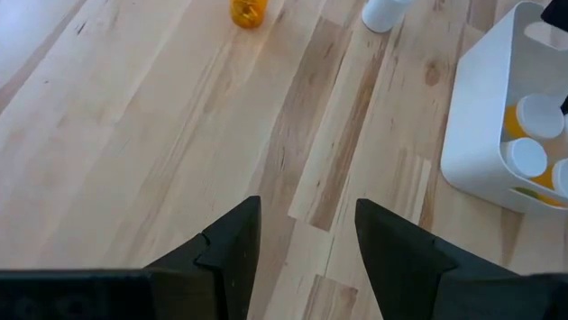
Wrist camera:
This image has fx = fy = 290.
What is the true 3D distance from point [124, 259] to point [59, 196]? (Unit: inches)
3.0

distance from point [465, 229] to point [22, 56]? (Unit: inches)
18.5

Need depth of point [297, 213] from the camera. (Unit: inches)
11.0

In three-dimensional space, how far apart are point [159, 160] and point [36, 84]? (Unit: inches)
5.2

